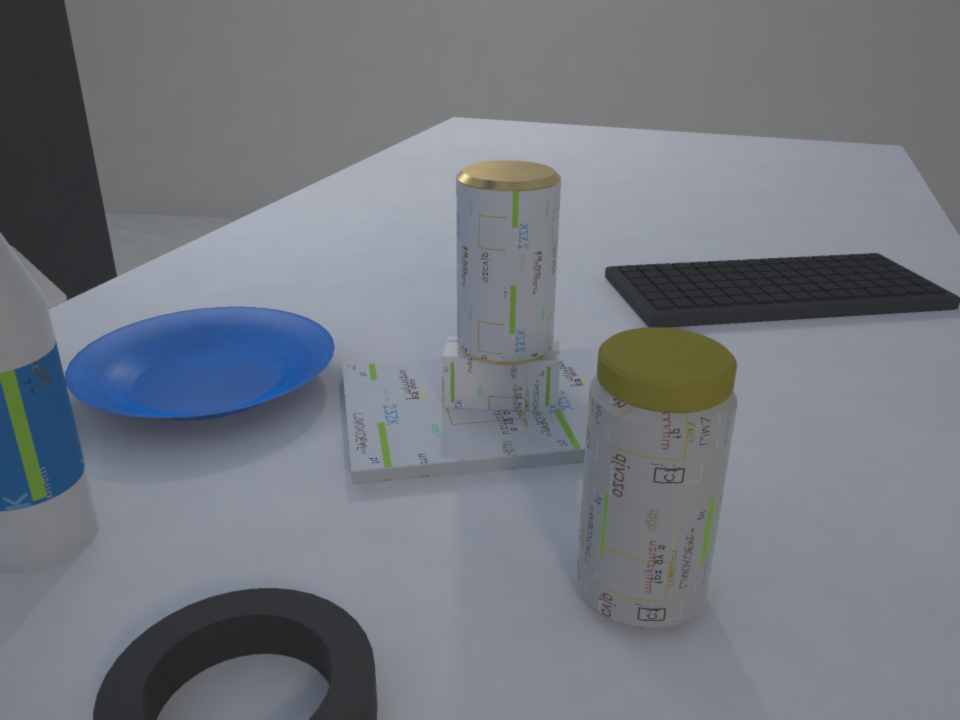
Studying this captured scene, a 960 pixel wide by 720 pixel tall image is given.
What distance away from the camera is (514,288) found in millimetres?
525

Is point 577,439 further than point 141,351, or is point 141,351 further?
point 141,351

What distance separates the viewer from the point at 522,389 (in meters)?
0.57

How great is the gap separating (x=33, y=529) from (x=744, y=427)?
44.2cm

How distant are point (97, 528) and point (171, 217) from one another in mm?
3281

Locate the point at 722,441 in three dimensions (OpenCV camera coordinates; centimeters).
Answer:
(10.6, 3.5, 36.4)

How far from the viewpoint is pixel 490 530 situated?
1.559 ft

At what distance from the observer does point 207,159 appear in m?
3.40

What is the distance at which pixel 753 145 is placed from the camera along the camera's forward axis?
1465mm

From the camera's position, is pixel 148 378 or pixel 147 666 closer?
pixel 147 666

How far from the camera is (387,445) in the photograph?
536 mm

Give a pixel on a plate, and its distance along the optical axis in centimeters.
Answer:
[199, 363], 65.8 centimeters

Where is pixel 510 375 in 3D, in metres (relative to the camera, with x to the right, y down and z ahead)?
(0.021, 0.010, 0.566)

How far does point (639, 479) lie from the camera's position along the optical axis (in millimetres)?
365

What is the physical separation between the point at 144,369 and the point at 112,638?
0.954ft

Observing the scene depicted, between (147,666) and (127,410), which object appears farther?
(127,410)

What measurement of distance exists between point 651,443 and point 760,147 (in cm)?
123.7

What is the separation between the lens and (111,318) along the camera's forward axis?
2.454 feet

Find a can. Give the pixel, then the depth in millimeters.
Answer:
[506,260], 516 millimeters
